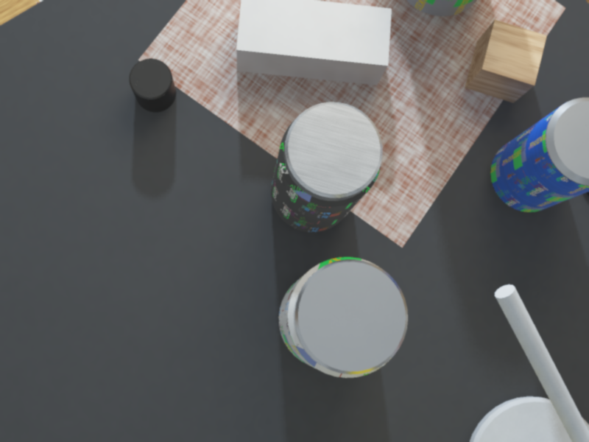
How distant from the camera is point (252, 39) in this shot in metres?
0.58

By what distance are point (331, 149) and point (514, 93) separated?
24.0 centimetres

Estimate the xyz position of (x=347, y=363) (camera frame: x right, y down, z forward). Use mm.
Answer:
(34, 92, 454)

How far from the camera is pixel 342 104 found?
46.4 centimetres

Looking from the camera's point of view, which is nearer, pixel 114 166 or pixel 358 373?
pixel 358 373

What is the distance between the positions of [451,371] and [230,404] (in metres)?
0.19

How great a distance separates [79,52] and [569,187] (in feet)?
1.37

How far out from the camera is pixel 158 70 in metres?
0.58

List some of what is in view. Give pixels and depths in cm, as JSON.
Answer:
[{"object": "cylinder", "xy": [152, 85], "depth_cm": 57.4}, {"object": "jar", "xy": [325, 166], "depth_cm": 45.7}]

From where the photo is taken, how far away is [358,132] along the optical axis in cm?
46.2

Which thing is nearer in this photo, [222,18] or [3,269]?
[3,269]

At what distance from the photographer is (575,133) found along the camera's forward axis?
506 mm

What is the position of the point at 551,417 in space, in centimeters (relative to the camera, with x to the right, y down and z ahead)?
(21.2, 16.2, 58.2)

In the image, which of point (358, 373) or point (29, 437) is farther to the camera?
point (29, 437)

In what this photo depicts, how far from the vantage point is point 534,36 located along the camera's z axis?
0.60m

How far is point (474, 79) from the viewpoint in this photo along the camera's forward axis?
2.007 ft

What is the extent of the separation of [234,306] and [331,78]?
21.6 centimetres

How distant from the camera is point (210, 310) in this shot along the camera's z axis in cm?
58.7
